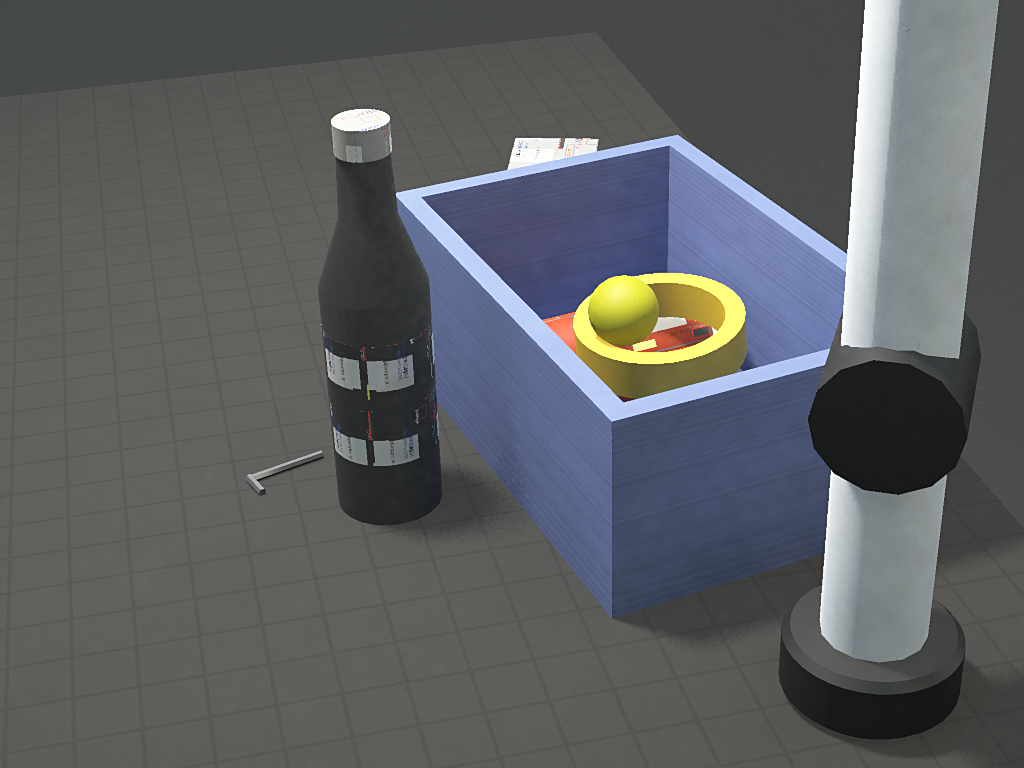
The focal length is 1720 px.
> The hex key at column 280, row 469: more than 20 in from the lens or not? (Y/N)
Y
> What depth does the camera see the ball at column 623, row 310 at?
37.3 in
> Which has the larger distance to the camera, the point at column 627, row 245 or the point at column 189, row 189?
The point at column 189, row 189
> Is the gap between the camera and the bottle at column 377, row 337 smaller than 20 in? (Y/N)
N
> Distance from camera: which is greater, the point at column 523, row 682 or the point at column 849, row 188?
The point at column 849, row 188
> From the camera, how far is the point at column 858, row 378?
28.2 in
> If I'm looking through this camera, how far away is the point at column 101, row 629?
35.2 in
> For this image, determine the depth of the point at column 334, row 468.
40.1 in
